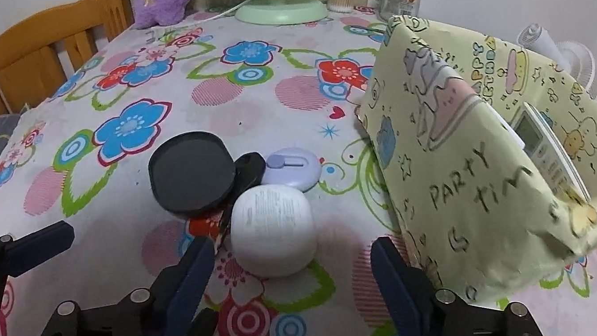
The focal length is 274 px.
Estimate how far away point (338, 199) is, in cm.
17.1
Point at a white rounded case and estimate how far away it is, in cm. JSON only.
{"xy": [273, 231], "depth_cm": 13.2}
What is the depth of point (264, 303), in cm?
12.7
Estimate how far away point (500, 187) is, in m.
0.066
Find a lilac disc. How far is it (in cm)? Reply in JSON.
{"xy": [292, 168], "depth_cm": 17.5}
